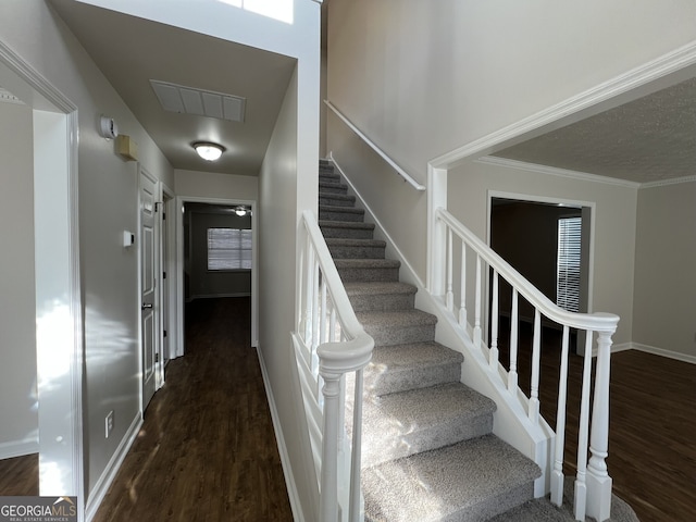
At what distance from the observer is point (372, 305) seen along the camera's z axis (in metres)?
2.35

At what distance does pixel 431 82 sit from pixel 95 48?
2164 mm

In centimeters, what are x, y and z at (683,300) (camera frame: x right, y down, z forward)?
(430, 51, 393)

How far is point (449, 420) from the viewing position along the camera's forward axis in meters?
1.60

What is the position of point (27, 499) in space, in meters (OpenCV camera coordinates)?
(-1.69, 1.26, 1.62)

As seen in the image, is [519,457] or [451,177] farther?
[451,177]

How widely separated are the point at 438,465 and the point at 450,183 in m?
2.41

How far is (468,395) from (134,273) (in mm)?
2557

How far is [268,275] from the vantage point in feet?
10.3

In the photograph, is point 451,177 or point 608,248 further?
point 608,248

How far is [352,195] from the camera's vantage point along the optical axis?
375 cm

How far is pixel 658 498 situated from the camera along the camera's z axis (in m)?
1.79

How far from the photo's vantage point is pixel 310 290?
1.57 metres

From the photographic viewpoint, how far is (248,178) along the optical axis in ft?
14.2

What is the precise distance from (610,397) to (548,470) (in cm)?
220

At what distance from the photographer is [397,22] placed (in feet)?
9.41

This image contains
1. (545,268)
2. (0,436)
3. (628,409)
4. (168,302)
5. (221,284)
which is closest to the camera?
(0,436)

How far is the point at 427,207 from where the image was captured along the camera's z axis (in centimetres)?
238

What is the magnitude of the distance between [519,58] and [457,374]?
6.25 ft

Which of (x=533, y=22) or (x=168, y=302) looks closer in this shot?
(x=533, y=22)

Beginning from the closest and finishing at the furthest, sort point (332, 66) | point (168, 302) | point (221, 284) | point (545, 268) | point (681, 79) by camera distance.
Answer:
point (681, 79), point (168, 302), point (332, 66), point (545, 268), point (221, 284)

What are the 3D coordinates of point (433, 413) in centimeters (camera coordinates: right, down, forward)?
(45, 80, 162)

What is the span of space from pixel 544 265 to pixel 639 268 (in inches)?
53.1
